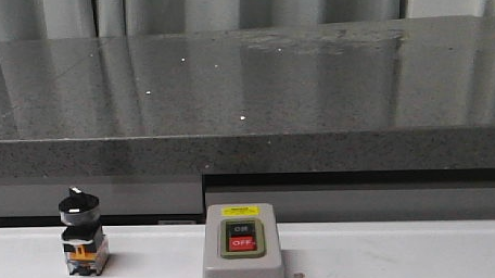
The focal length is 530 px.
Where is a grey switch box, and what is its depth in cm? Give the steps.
Position in the image: (242, 261)
Edge pixels: (203, 262), (282, 262)
Size in pixels = 282 - 203 = 79 px
Real size ≈ 5.6 cm
Depth = focal length · real size / size in pixels = 530 · 5.6 / 79 = 37.6 cm
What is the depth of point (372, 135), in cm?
46.5
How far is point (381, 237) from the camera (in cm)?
48.8
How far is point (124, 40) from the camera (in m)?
1.01
